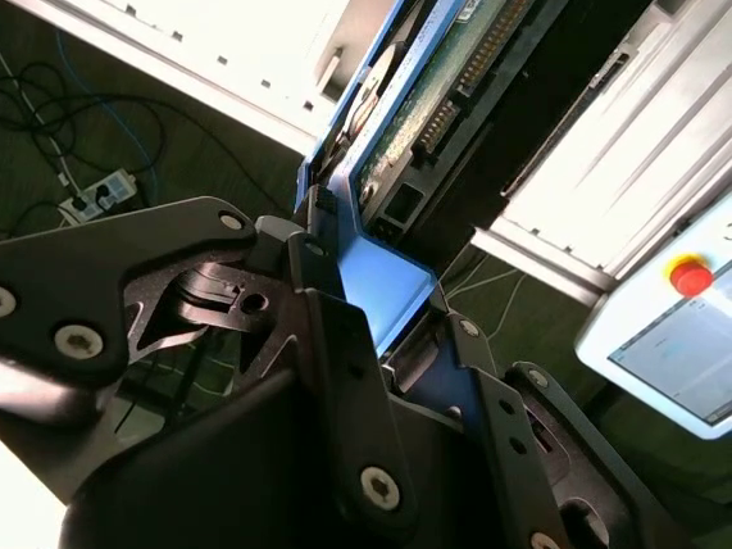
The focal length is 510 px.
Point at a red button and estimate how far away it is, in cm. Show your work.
Pixel: (690, 278)
Edges: (678, 265), (703, 289)
Span in the image = √((703 − 678)² + (289 − 265)²) = 35 px
True span ≈ 2.8 cm
Depth = focal length × true span ÷ span in the image = 510 × 2.8 ÷ 35 = 40.8 cm
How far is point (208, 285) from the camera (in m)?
0.106
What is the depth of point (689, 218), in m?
0.454
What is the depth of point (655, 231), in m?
0.464
